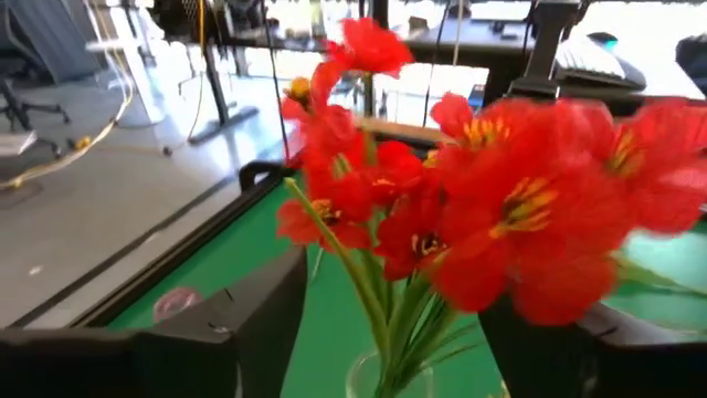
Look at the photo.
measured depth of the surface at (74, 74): 12 feet
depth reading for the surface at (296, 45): 6 feet
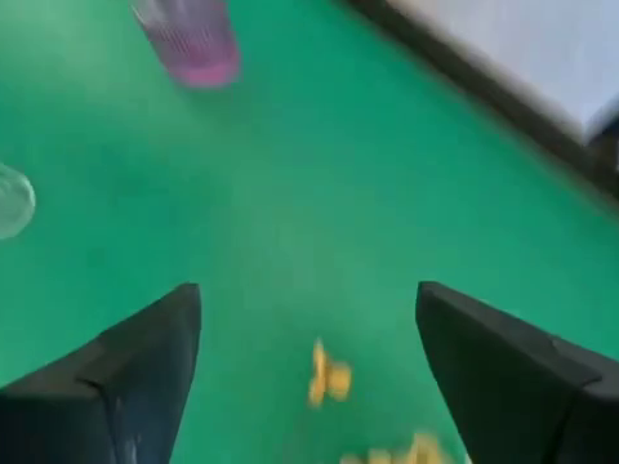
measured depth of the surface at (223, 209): 1 foot
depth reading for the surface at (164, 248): 1 foot
